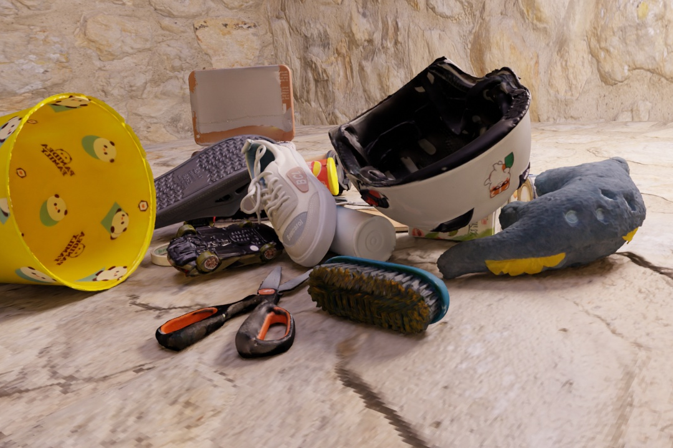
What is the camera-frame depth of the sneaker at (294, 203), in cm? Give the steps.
Edges: (242, 149), (333, 239)
True size across the line of sight ≈ 16.9 cm
Size in the image = √((333 − 242)² + (239 − 149)²) = 128 px
Focal length ≈ 570 px
Depth = focal length × true size ÷ size in the image = 570 × 16.9 ÷ 128 = 75.3 cm
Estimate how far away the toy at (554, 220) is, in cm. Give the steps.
Edges: (438, 257), (645, 218)
True size across the line of sight ≈ 24.9 cm
Size in the image = √((645 − 438)² + (257 − 218)²) = 211 px
Depth = focal length × true size ÷ size in the image = 570 × 24.9 ÷ 211 = 67.3 cm
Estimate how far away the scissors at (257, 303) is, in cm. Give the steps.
Edges: (160, 344), (311, 270)
True size across the line of sight ≈ 17.0 cm
Size in the image = √((311 − 160)² + (344 − 270)²) = 168 px
Depth = focal length × true size ÷ size in the image = 570 × 17.0 ÷ 168 = 57.7 cm
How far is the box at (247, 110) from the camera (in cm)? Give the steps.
Edges: (189, 102), (293, 102)
True size across the line of sight ≈ 18.0 cm
Size in the image = 293 − 189 = 104 px
Depth = focal length × true size ÷ size in the image = 570 × 18.0 ÷ 104 = 98.7 cm
